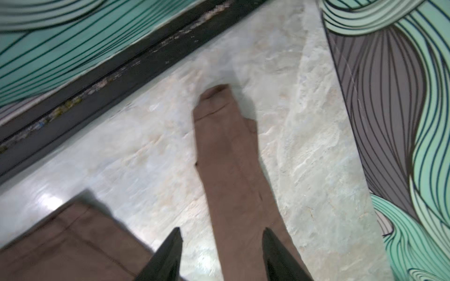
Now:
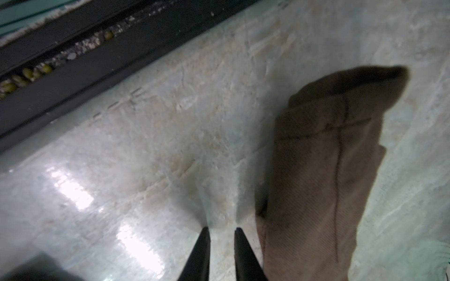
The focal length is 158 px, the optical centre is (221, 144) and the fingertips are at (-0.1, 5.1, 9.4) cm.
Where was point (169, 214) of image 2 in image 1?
[150, 166]
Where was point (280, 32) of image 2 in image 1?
[194, 71]
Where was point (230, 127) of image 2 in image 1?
[177, 117]
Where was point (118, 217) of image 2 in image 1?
[123, 167]
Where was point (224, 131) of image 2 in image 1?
[174, 120]
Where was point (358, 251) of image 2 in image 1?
[283, 194]
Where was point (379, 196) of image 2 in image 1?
[285, 154]
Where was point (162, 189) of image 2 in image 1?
[145, 151]
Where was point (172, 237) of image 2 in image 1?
[153, 179]
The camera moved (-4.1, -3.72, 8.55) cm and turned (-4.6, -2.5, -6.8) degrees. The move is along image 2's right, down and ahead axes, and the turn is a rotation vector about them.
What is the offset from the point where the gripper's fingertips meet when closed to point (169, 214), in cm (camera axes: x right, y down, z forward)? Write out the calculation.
In image 1: (150, 166)
Lens distortion: small
Without the rotation = (150, 166) rotated by (4.6, 2.5, 6.8) degrees = (157, 145)
Shift in y = 145 − 214 = -69 px
Pixels from centre = 145 − 144 = 1 px
Depth = (focal length × move down − pixels from centre × move ahead) / shift = (158 × (-3.72) − 1 × 8.55) / (-69) = (-587.76 − 8.55) / (-69) = -596.31 / (-69) = 8.6 cm
Right of the camera ≈ -2.9 cm
Down from the camera ≈ 3.6 cm
From the fingertips = (right, down, depth) − fingertips = (-2.9, 3.6, 8.6) − (-0.1, 5.1, 9.4) = (-2.8, -1.5, -0.8) cm
If I closed now, would that point be between the fingertips? maybe
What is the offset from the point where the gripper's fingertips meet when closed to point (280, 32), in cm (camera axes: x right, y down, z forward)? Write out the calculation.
In image 1: (194, 71)
Lens distortion: small
Without the rotation = (194, 71) rotated by (4.6, 2.5, 6.8) degrees = (210, 53)
Shift in x = 210 − 280 = -70 px
Pixels from centre = 210 − 221 = -11 px
Depth = (focal length × move right − pixels from centre × move ahead) / shift = (158 × (-4.1) − (-11) × 8.55) / (-70) = (-647.8 − (-94.05)) / (-70) = -553.75 / (-70) = 7.9 cm
Right of the camera ≈ 3.0 cm
Down from the camera ≈ -5.2 cm
From the fingertips = (right, down, depth) − fingertips = (3.0, -5.2, 7.9) − (-0.1, 5.1, 9.4) = (3.1, -10.3, -1.5) cm
If I closed now, would that point be between the fingertips? no
